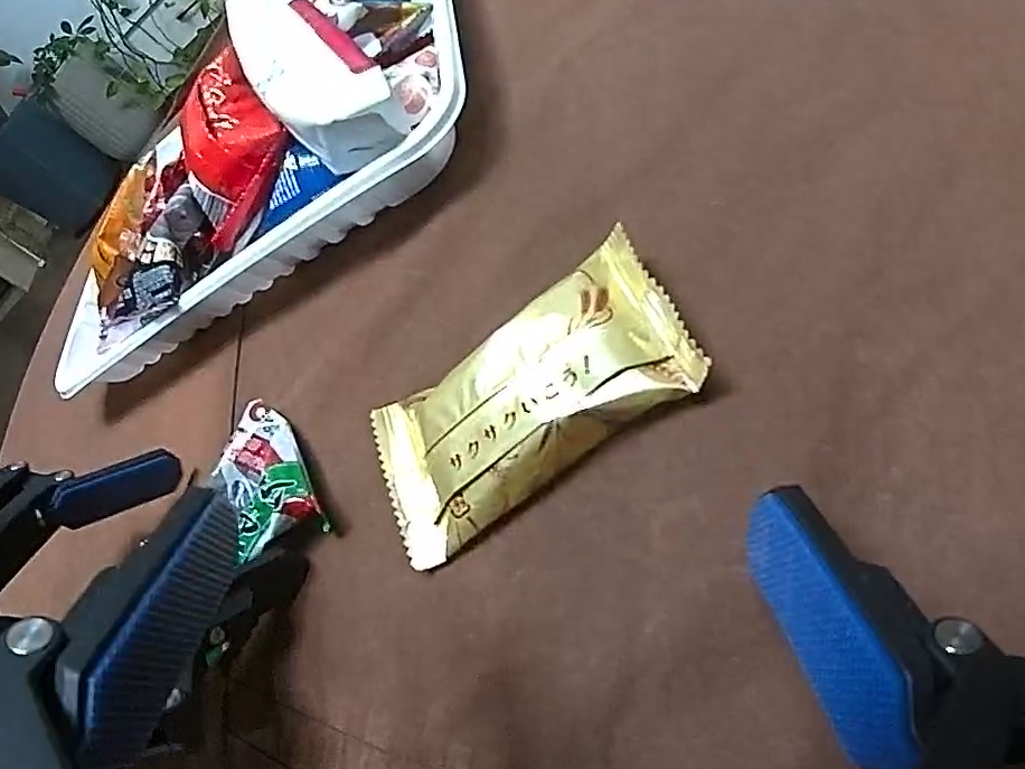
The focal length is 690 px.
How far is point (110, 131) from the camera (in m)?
2.149
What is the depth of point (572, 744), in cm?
13.4
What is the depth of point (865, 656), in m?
0.072
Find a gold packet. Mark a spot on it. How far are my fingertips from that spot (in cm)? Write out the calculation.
Where the fingertips would meet: at (495, 490), depth ≈ 12.9 cm
Gold packet: at (546, 391), depth ≈ 16.1 cm
Ahead = object depth − fingertip depth = 16.1 − 12.9 = 3.2 cm
Right of the fingertips ≈ 1.2 cm
Down from the fingertips ≈ -1.5 cm
Distance = √(ahead² + right² + down²) = √(3.2² + 1.2² + (-1.5)²) = 3.7 cm
